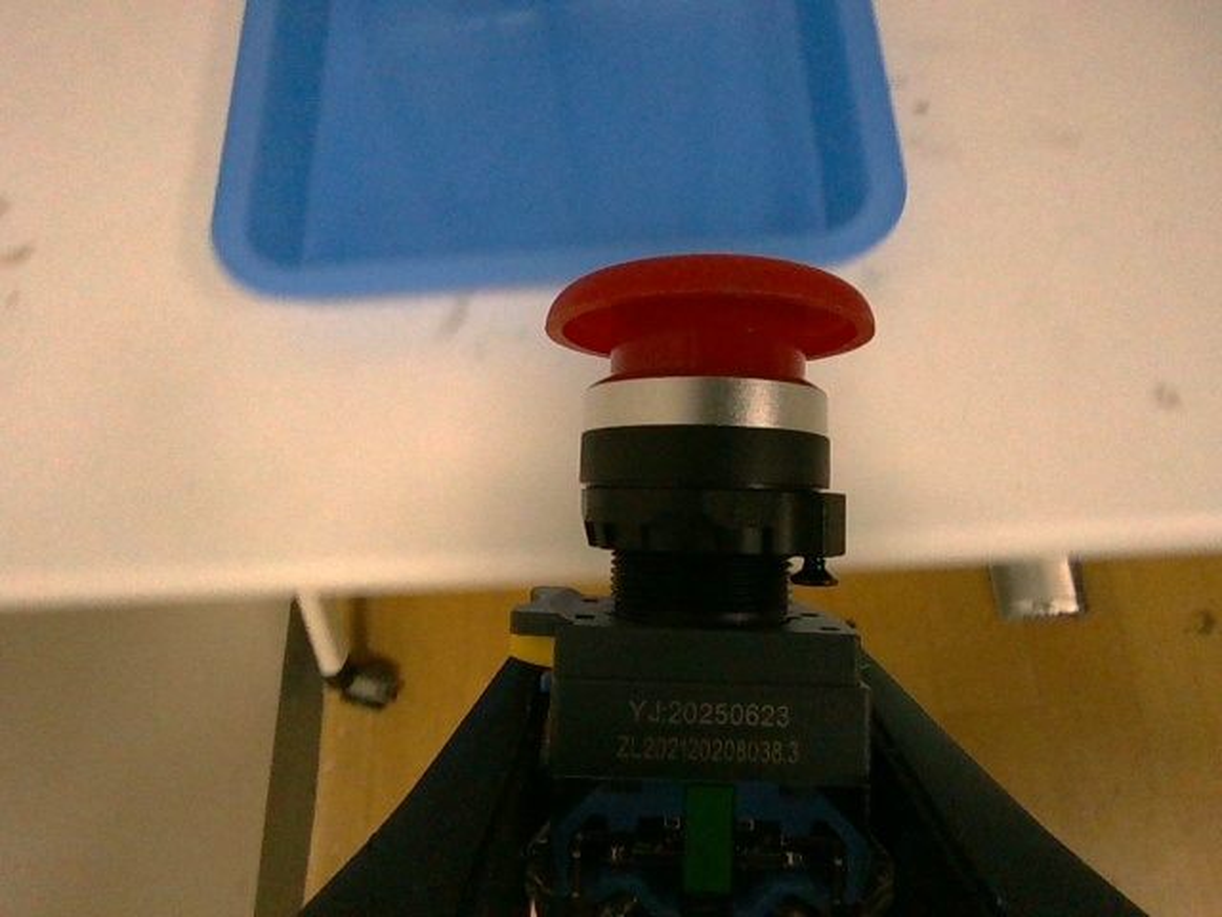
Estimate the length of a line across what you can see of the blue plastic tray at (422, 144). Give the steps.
Actual span ≈ 27.7 cm
Edges: (226, 148), (898, 148)
Span in the image = 898 − 226 = 672 px
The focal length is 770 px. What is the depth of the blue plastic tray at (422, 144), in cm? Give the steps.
Depth = focal length × actual span ÷ span in the image = 770 × 27.7 ÷ 672 = 31.7 cm
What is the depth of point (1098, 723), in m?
0.978
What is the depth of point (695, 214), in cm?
32.0
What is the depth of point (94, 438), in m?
0.306
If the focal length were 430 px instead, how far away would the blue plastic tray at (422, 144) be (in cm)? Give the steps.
Depth = focal length × actual span ÷ span in the image = 430 × 27.7 ÷ 672 = 17.7 cm
